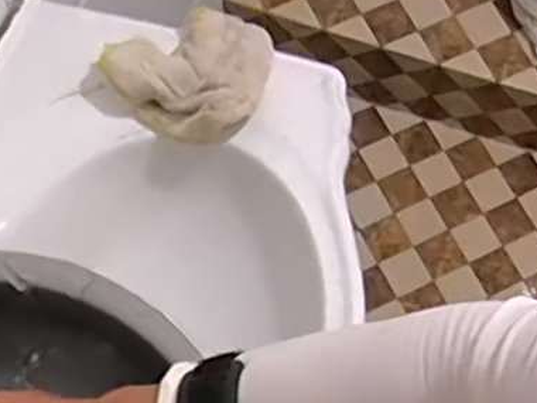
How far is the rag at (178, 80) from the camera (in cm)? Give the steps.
Opposite edges: (104, 48), (257, 109)
Actual size ≈ 14.5 cm
Size in pixels = √((257 − 104)² + (109 − 48)²) = 165 px
Focal length ≈ 830 px
Distance = focal length × actual size ÷ size in pixels = 830 × 14.5 ÷ 165 = 72.9 cm
